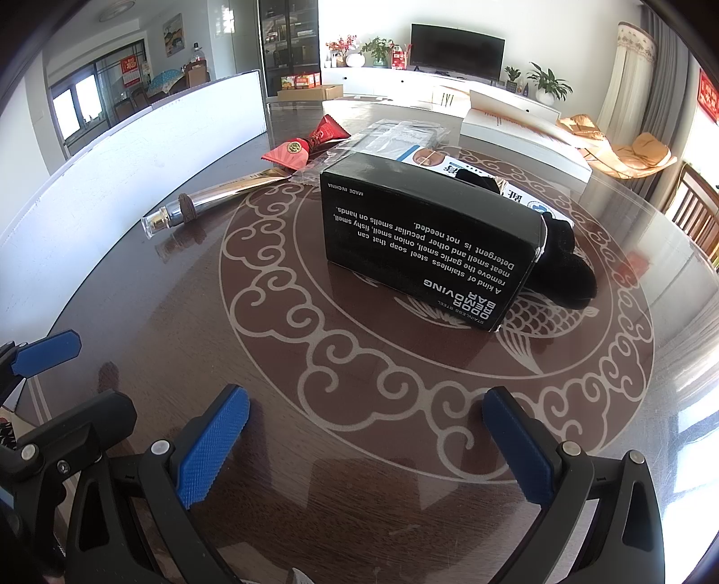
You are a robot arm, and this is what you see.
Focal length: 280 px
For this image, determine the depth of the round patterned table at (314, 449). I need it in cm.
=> 10.2 cm
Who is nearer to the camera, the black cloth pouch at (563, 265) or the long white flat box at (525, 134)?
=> The black cloth pouch
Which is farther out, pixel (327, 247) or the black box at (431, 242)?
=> Pixel (327, 247)
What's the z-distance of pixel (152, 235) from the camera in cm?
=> 17.5 cm
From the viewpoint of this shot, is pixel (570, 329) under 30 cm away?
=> Yep
